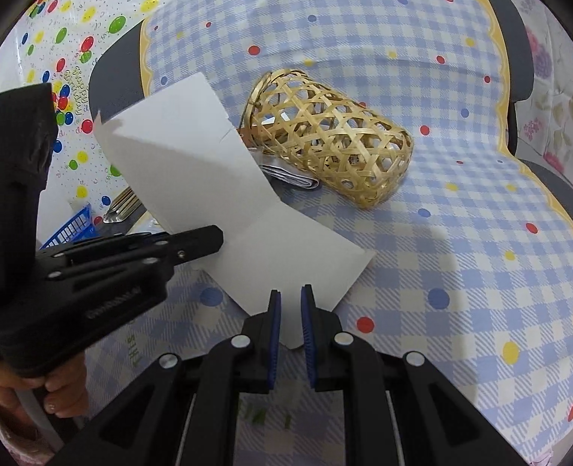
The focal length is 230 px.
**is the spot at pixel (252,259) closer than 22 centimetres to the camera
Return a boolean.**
true

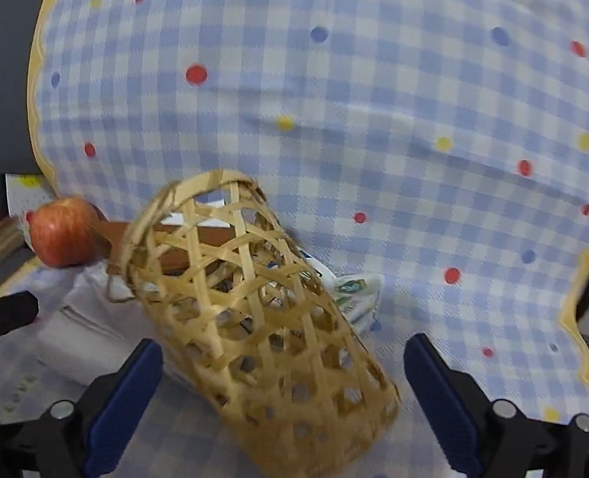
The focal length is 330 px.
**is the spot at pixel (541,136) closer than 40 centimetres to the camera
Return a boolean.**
true

